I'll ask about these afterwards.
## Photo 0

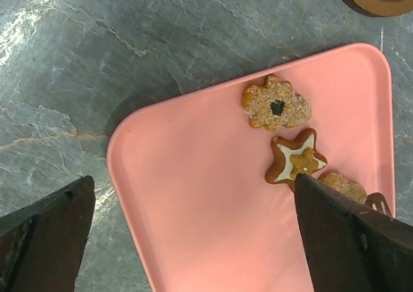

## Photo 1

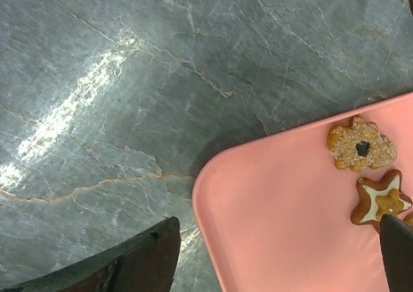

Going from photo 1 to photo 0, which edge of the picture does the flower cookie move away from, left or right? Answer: right
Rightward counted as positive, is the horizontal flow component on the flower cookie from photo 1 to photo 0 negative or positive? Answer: negative
